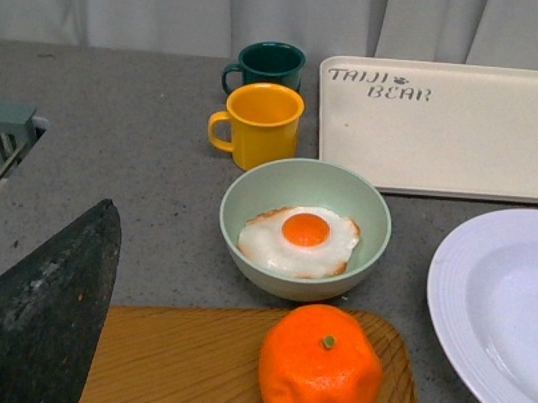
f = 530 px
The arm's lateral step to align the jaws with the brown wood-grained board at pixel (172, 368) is 8.7 centimeters left.
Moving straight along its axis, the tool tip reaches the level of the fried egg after 24.9 centimeters.
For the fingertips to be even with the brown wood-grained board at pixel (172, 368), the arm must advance 14.4 centimeters.
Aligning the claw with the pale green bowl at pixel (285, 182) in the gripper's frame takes 1.3 centimeters left and 21.5 centimeters down.
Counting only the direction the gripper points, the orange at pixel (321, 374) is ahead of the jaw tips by 10.8 centimeters.
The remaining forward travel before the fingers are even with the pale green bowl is 30.4 centimeters.
